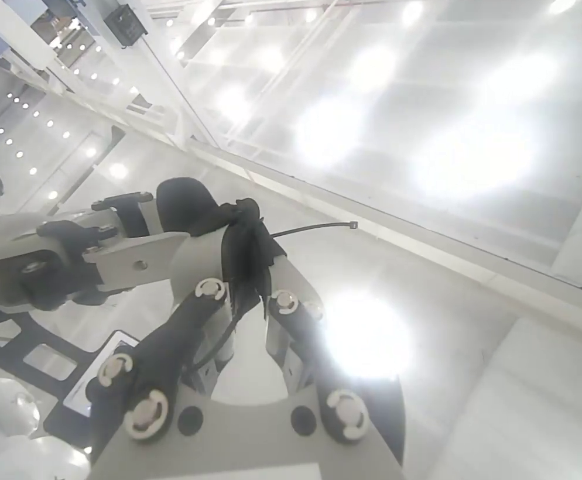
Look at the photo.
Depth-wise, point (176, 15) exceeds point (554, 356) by one hundred sixty-five centimetres.
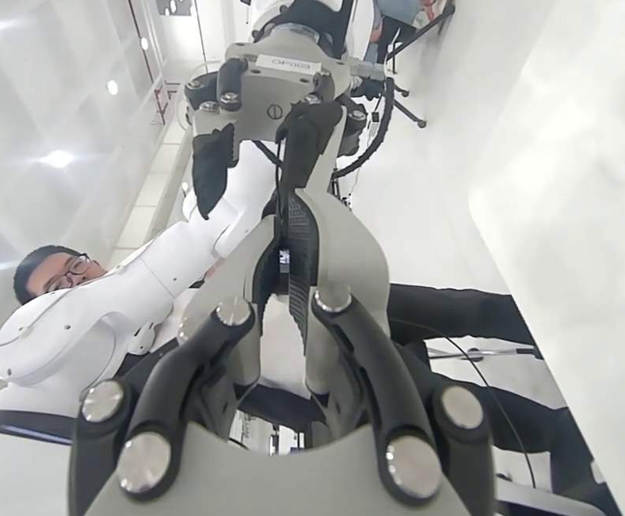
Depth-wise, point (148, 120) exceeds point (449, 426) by five hundred twenty-one centimetres.
